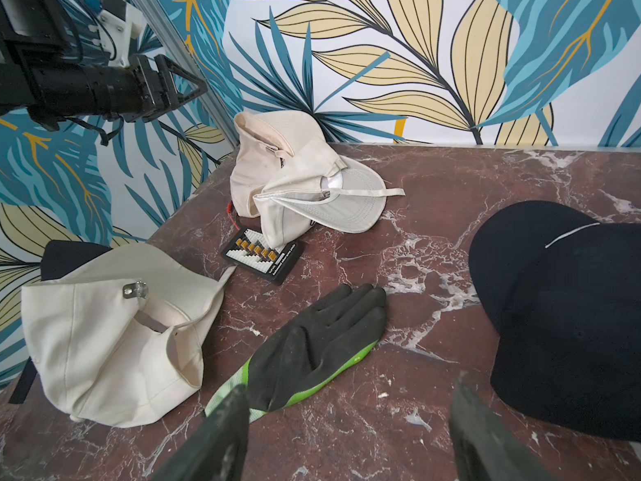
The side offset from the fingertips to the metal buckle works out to 10.8 inches left.
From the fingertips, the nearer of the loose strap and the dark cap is the dark cap.
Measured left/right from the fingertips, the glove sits 1.7 inches left.
